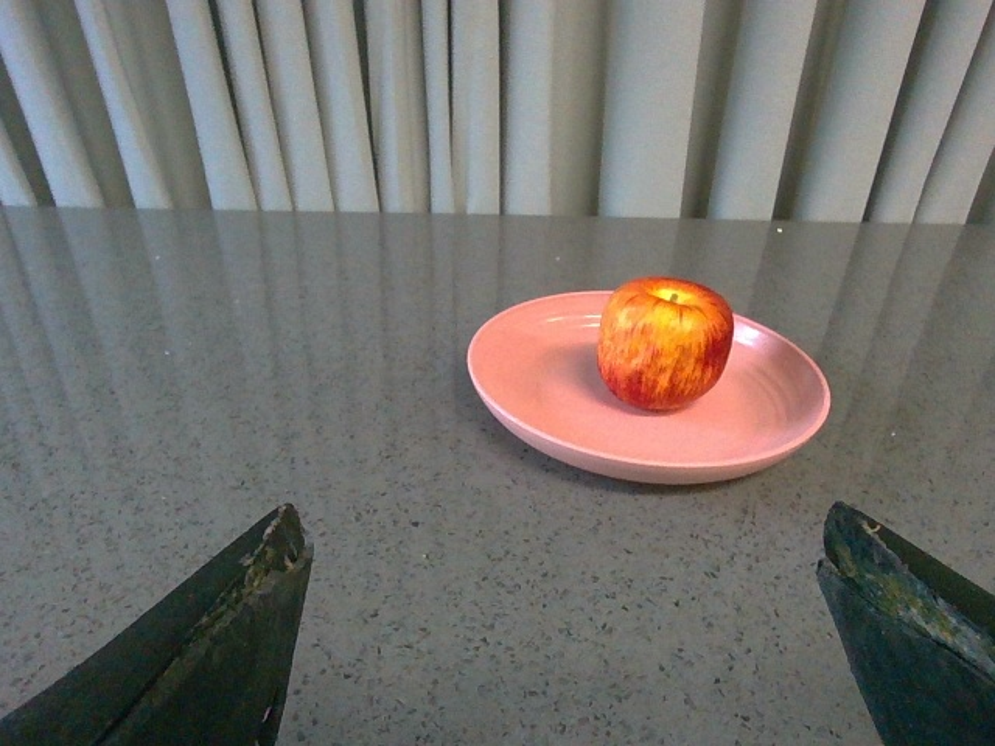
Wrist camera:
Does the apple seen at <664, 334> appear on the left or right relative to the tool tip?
right
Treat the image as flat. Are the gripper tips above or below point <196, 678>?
Above.
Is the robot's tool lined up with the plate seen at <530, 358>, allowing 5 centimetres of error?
No.
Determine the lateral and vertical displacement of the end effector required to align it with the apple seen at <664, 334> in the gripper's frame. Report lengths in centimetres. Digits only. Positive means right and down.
7.2, 6.1
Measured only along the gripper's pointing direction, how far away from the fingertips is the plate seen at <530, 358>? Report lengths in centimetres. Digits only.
26.1
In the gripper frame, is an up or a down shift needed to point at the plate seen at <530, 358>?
down
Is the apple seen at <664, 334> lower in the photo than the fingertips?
No.
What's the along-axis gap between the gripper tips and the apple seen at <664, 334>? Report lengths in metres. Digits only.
0.194
